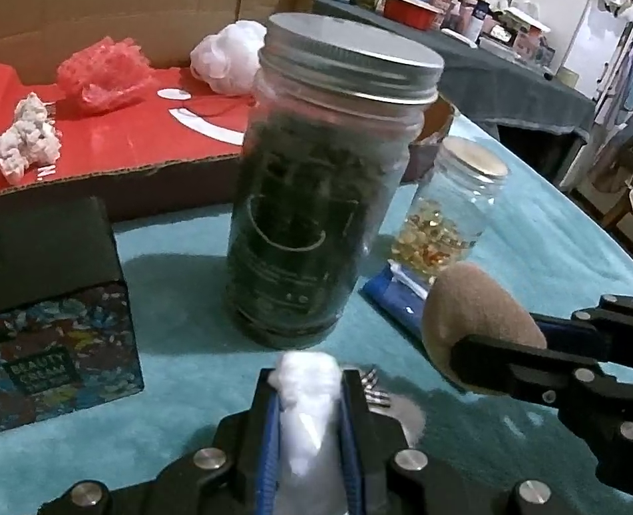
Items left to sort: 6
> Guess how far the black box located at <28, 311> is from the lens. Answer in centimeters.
8.5
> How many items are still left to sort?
6 items
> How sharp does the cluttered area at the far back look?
It looks somewhat soft and lacks fine detail.
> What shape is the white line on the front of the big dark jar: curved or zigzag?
Curved
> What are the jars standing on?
A light blue cloth
